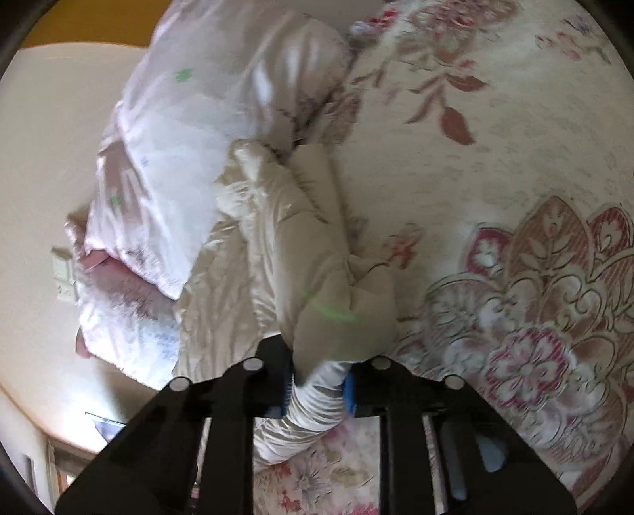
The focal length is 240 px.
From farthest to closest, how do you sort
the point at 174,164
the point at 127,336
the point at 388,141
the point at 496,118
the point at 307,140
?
the point at 127,336, the point at 307,140, the point at 174,164, the point at 388,141, the point at 496,118

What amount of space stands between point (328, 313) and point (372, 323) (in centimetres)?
1.8

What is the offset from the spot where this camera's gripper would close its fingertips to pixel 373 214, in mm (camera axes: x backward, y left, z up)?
(-34, -39, 67)

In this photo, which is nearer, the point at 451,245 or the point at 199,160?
the point at 451,245

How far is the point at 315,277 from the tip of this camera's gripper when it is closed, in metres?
0.036

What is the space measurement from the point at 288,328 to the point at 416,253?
77 millimetres

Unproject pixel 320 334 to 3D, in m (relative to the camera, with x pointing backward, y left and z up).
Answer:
(-0.089, -0.002, -0.029)

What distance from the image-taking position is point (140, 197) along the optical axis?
0.989 ft

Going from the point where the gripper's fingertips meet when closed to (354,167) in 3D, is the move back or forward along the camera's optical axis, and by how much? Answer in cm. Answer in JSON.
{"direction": "forward", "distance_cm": 6.9}

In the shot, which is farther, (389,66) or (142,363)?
(142,363)

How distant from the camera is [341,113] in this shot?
0.804 feet

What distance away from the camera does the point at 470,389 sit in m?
0.061

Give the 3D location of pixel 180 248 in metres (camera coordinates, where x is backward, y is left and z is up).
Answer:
(-0.327, 0.203, 0.015)

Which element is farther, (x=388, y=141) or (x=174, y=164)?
(x=174, y=164)

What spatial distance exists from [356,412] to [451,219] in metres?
0.098

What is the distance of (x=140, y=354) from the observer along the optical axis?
1.474 ft

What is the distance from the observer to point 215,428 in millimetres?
50

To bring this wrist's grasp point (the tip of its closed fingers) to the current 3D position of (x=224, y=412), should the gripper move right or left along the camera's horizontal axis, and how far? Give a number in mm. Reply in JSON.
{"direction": "left", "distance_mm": 27}

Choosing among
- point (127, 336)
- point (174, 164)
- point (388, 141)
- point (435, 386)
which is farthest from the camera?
point (127, 336)

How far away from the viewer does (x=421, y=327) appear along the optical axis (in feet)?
0.374

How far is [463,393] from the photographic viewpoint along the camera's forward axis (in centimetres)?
6.0

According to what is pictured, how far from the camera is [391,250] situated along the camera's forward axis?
0.465ft

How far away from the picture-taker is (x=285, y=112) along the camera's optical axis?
0.261 m

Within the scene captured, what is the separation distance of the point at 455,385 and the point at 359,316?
4.6 cm

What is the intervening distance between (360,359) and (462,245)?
0.070 meters

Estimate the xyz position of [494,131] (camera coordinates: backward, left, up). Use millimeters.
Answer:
(-89, -94, 67)

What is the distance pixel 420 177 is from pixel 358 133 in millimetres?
103
